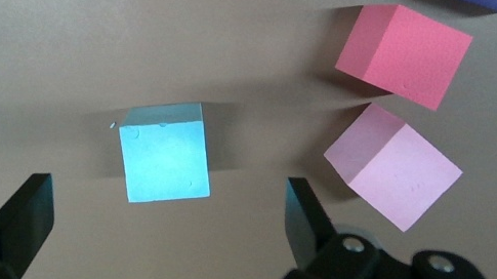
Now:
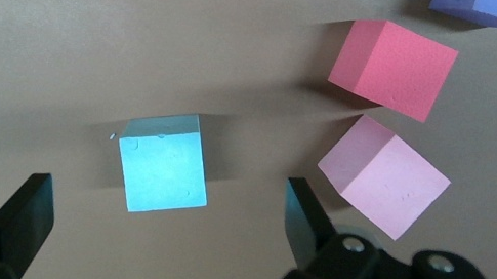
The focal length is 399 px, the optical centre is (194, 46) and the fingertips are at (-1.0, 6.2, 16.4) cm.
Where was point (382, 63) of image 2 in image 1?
[393, 49]
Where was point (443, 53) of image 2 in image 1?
[456, 39]
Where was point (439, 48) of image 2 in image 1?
[452, 33]
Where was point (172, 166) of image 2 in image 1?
[174, 156]
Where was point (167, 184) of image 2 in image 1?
[169, 174]
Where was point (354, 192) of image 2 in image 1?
[361, 182]
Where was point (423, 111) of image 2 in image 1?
[435, 99]
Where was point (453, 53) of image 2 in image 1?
[467, 39]
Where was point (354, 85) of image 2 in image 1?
[363, 72]
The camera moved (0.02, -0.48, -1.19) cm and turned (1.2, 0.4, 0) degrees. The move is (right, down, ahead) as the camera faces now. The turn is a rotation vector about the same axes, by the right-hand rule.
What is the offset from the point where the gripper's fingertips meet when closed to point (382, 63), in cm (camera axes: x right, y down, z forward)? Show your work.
Same point in image 1: (393, 49)
Lens distortion: small
Corrected for the turn = (393, 49) rotated by (-1.2, -0.4, 0) degrees = (390, 57)
Shift in x = 390 - 382 = 8 px, too small to triangulate
Depth ~ 29.4 cm
Right of the camera ~ 14.0 cm
Down from the camera ~ 1.2 cm
From the fingertips = (right, down, depth) - fingertips = (14.0, 1.2, 29.4) - (-1.0, 6.2, 16.4) = (15.0, -5.0, 13.0) cm
Would closing now pinch that exact spot? no
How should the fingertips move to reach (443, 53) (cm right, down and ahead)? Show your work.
Same point in image 1: (456, 39)
Lens distortion: small
Corrected for the turn = (456, 39) rotated by (-1.2, -0.4, 0) degrees = (452, 47)
Shift in x = 452 - 443 = 9 px, too small to triangulate
Depth ~ 29.4 cm
Right of the camera ~ 18.5 cm
Down from the camera ~ 0.5 cm
From the fingertips = (right, down, depth) - fingertips = (18.5, 0.5, 29.4) - (-1.0, 6.2, 16.4) = (19.5, -5.7, 13.0) cm
Would closing now pinch that exact spot? no
